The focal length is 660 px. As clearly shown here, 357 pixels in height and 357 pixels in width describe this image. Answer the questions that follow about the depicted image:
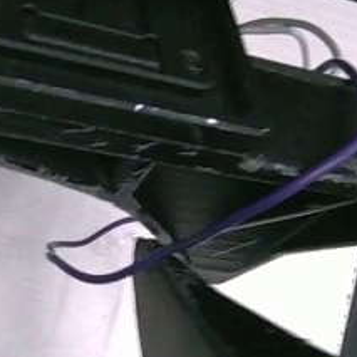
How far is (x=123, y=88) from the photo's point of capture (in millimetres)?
85

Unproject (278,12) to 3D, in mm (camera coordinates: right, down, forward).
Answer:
(42, -72, 299)

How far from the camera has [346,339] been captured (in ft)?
0.982

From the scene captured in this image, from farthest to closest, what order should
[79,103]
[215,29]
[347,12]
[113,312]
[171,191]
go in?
[347,12] > [113,312] > [171,191] > [215,29] > [79,103]

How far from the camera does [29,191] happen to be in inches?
10.02

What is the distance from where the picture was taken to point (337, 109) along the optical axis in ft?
0.372

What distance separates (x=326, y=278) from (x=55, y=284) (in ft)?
0.384

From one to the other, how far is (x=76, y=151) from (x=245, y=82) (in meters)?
0.026

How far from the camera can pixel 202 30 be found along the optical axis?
9.9cm

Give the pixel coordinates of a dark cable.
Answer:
(96,277)

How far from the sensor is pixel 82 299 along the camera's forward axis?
10.20 inches

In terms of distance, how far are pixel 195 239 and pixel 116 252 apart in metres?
0.137

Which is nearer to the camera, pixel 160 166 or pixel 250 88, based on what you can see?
pixel 250 88

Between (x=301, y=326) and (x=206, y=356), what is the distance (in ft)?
0.710

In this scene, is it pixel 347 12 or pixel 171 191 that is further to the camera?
pixel 347 12

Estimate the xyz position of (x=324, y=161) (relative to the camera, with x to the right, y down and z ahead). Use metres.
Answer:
(0.021, -0.003, 0.104)

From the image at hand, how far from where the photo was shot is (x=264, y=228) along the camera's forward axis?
0.491ft

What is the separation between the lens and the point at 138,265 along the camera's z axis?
5.64 inches
